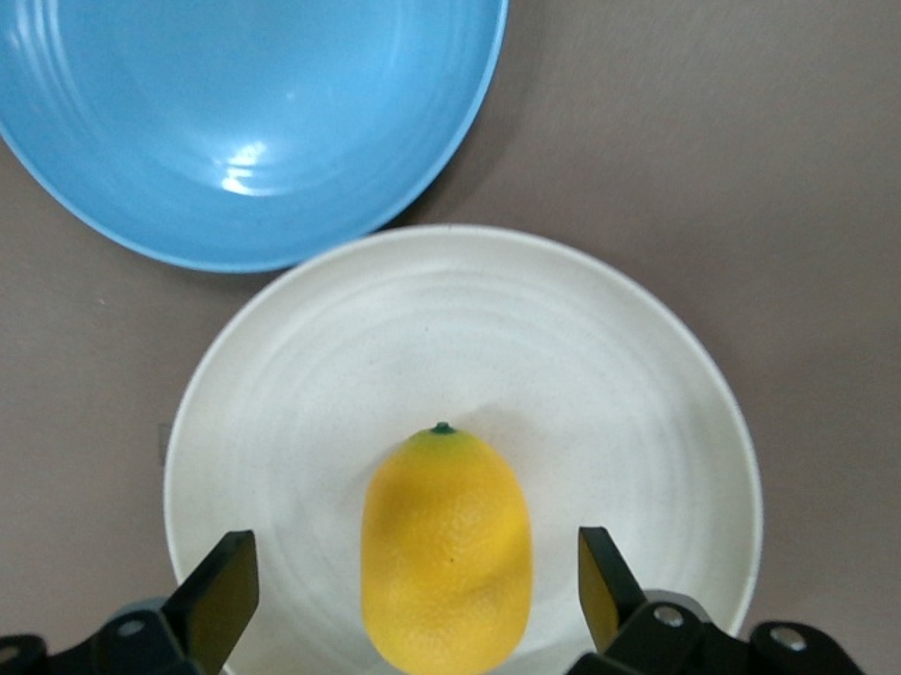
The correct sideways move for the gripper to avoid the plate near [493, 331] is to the left.
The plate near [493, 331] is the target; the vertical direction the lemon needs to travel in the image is up.
